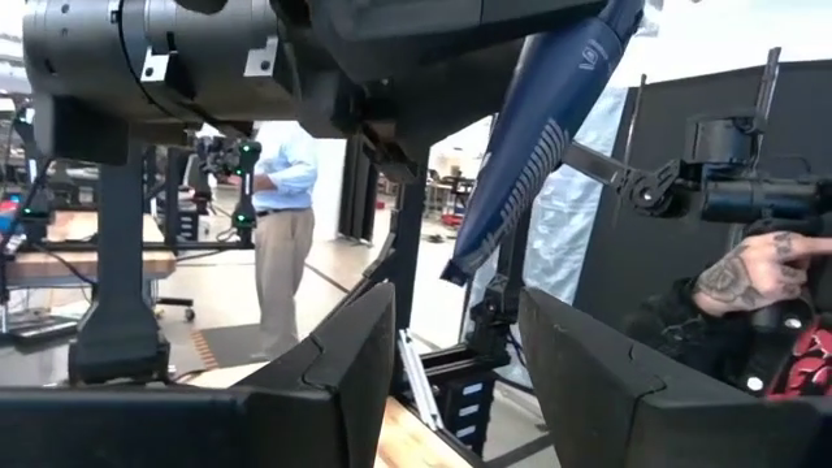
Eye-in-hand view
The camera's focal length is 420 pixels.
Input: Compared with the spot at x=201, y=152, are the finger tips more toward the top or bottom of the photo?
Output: The finger tips are closer to the bottom edge than the spot at x=201, y=152.
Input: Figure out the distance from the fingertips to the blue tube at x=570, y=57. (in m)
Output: Distance is 0.08 meters.
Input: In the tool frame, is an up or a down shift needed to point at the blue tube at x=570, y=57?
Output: Go up.
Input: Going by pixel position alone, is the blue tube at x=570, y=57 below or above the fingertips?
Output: In the photo, the blue tube at x=570, y=57 is above the fingertips.
